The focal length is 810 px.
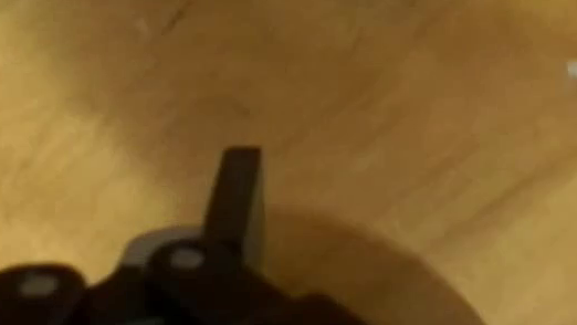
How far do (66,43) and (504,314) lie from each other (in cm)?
16.1

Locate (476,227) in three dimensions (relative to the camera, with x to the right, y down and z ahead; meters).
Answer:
(0.060, 0.021, 0.257)

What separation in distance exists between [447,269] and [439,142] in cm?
4.2

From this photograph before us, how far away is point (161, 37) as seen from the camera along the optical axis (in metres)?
0.244

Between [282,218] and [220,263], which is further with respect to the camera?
[282,218]

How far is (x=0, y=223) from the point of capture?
10.08 inches

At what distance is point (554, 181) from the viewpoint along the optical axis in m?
0.254

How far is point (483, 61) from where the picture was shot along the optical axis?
24.6 centimetres

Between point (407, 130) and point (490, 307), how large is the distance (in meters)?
0.065

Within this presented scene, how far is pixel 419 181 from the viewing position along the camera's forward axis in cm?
25.4

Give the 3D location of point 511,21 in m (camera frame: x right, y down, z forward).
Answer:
(0.068, -0.043, 0.243)

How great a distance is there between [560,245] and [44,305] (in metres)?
0.194

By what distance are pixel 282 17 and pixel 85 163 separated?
75 millimetres

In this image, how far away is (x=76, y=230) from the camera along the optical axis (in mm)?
257

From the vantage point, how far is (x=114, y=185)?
0.832ft

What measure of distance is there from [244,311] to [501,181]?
6.69 inches

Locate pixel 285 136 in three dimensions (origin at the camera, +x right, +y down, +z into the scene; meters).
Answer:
(-0.001, -0.008, 0.251)

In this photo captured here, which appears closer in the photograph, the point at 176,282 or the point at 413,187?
the point at 176,282

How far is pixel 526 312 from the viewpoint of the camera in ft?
0.864

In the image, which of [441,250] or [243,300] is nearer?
[243,300]

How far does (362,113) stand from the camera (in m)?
0.249
